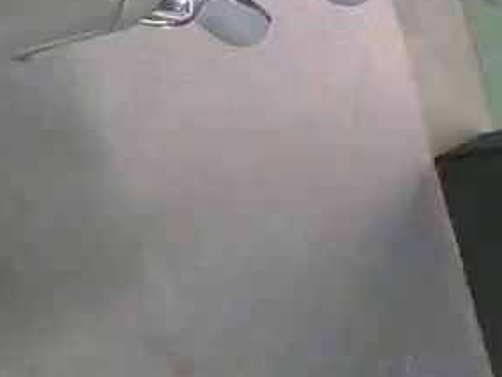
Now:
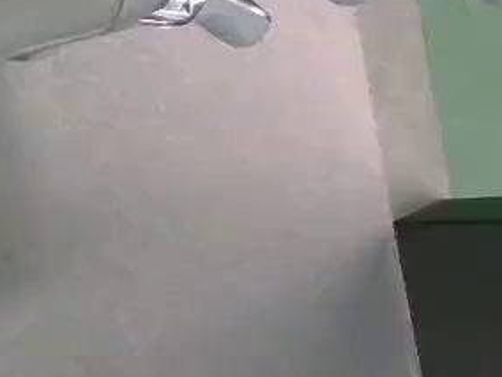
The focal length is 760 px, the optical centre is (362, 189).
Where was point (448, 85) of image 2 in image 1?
[483, 15]
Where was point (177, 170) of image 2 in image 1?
[197, 109]
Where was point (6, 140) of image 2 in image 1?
[12, 81]
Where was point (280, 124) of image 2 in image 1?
[304, 59]
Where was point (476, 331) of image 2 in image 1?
out of view
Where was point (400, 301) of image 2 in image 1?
[448, 241]
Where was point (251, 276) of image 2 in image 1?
[286, 218]
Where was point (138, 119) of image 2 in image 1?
[151, 56]
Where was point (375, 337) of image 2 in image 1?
[424, 278]
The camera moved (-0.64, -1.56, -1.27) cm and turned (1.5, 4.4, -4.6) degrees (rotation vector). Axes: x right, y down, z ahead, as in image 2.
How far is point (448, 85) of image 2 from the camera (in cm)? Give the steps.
Match in image 1: (483, 15)
Lens distortion: small
Corrected for the turn = (483, 15) rotated by (-1.5, -4.4, 4.6) degrees = (436, 45)
Disparity in y = 45 - 85 = -40 px
Pixels from centre = 45 - 189 = -144 px
Depth = (focal length * move down - pixels from centre * move ahead) / disparity = (760 * (-1.56) - (-144) * (-1.27)) / (-40) = (-1185.6 - 182.88) / (-40) = -1368.48 / (-40) = 34.2 cm
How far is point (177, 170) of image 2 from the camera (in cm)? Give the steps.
Match in image 1: (197, 109)
Lens distortion: small
Corrected for the turn = (197, 109) rotated by (-1.5, -4.4, 4.6) degrees = (142, 112)
Disparity in y = 112 - 170 = -58 px
Pixels from centre = 112 - 189 = -77 px
Depth = (focal length * move down - pixels from centre * move ahead) / disparity = (760 * (-1.56) - (-77) * (-1.27)) / (-58) = (-1185.6 - 97.79) / (-58) = -1283.39 / (-58) = 22.1 cm
